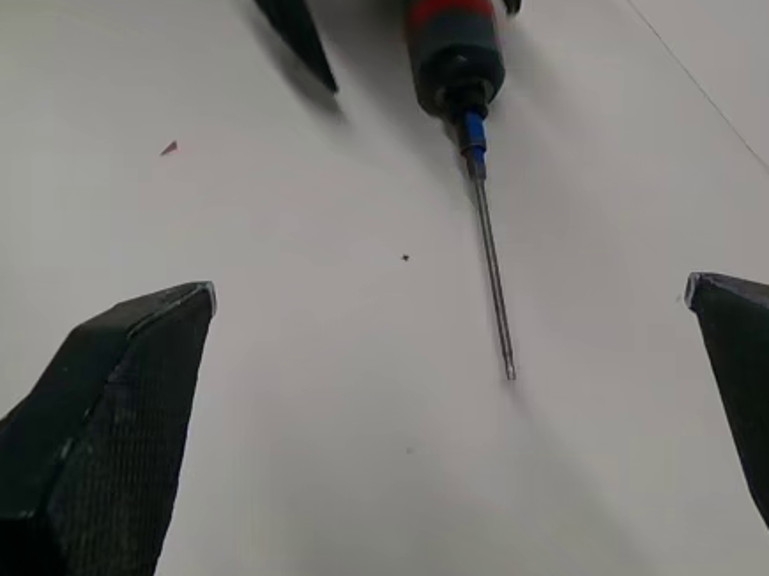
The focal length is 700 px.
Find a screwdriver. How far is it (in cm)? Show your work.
Pixel: (449, 13)
Edge pixels: (422, 104), (498, 89)
Span in pixels = √((498 − 422)² + (104 − 89)²) = 77 px
Physical span ≈ 3.0 cm
Depth = focal length × physical span / span in pixels = 700 × 3.0 / 77 = 27.3 cm
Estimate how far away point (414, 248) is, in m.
0.256
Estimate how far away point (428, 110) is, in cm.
28.1
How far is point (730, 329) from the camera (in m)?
0.090
